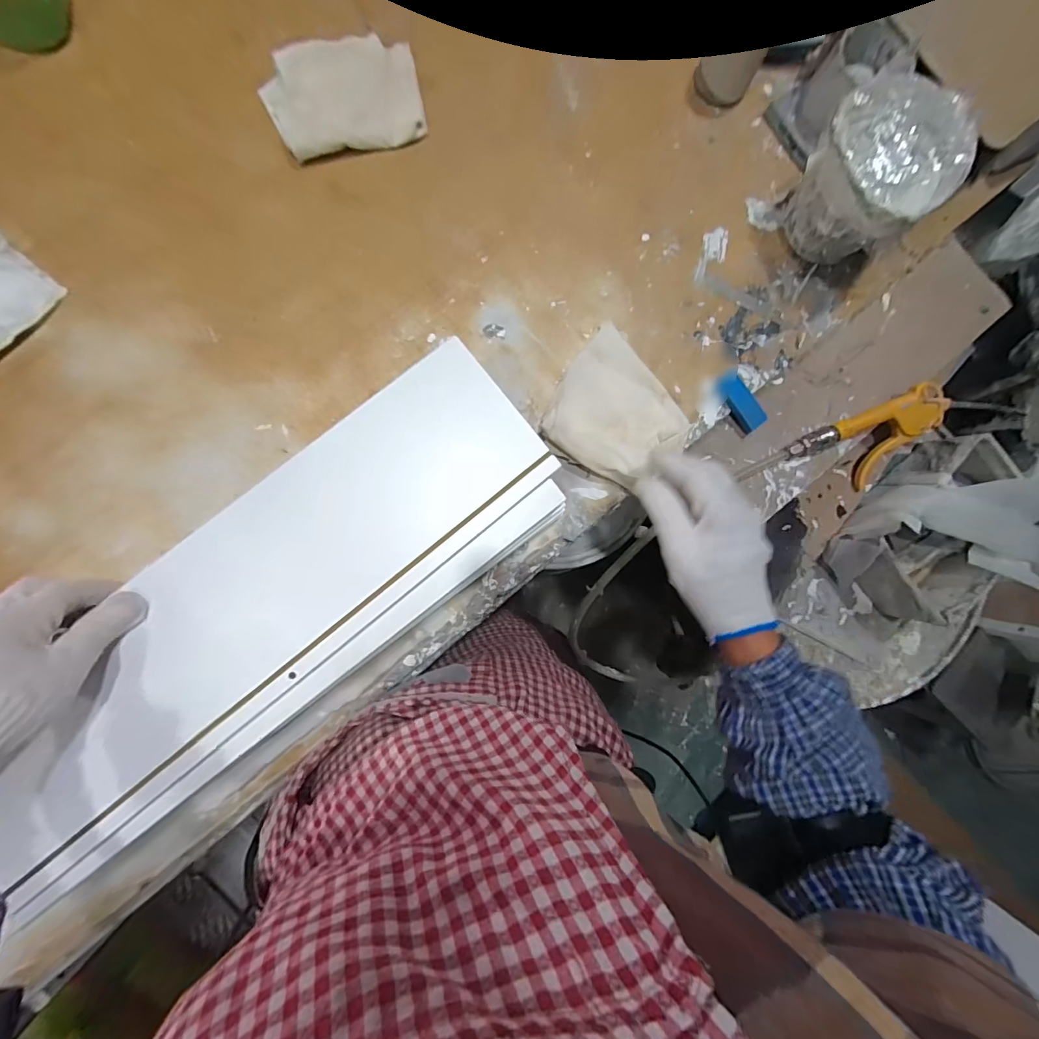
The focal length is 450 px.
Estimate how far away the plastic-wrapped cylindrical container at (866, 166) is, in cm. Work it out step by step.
Edge pixels: (922, 75), (816, 265)
True span ≈ 22.9 cm
Span in pixels = √((922 − 816)² + (265 − 75)²) = 218 px
Distance = focal length × true span ÷ span in pixels = 450 × 22.9 ÷ 218 = 47.3 cm
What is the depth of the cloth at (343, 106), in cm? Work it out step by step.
Edge pixels: (262, 104), (418, 79)
True span ≈ 16.6 cm
Span in pixels = √((418 − 262)² + (104 − 79)²) = 158 px
Distance = focal length × true span ÷ span in pixels = 450 × 16.6 ÷ 158 = 47.3 cm
